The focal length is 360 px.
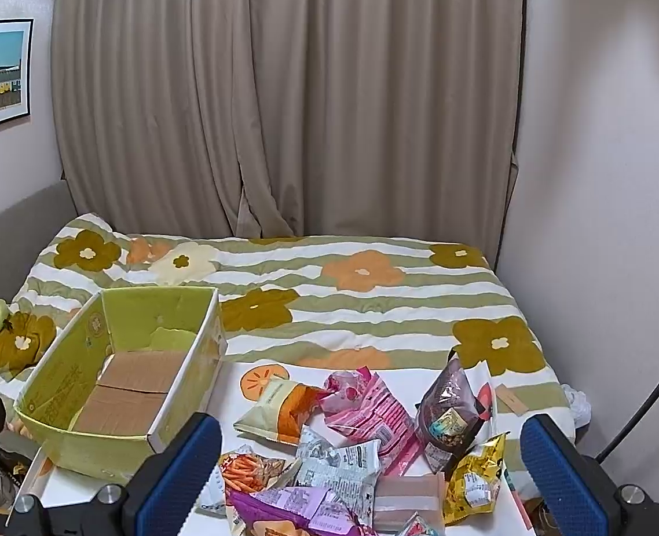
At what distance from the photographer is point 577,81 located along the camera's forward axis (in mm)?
901

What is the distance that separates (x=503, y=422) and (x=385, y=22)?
1493mm

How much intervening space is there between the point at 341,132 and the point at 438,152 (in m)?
0.453

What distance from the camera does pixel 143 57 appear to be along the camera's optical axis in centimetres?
125.6

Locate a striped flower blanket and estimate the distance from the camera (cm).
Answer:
(356, 292), 113.3 cm

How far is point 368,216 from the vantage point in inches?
65.36

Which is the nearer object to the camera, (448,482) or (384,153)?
(448,482)

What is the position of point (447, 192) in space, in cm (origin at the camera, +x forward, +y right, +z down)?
(160.0, 54.8, -37.2)

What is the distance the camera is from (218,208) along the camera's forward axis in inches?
64.46

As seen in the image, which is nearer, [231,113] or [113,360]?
[113,360]

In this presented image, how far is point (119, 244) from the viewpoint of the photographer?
1.380m

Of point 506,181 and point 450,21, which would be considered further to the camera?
point 506,181

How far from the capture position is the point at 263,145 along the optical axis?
1.482 m

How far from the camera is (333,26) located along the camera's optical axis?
1.236 meters

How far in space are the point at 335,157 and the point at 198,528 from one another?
4.800 feet

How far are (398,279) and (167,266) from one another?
0.866 meters

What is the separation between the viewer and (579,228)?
0.968 m

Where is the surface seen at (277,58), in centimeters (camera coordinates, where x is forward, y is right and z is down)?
(130.9, -24.0, -89.2)
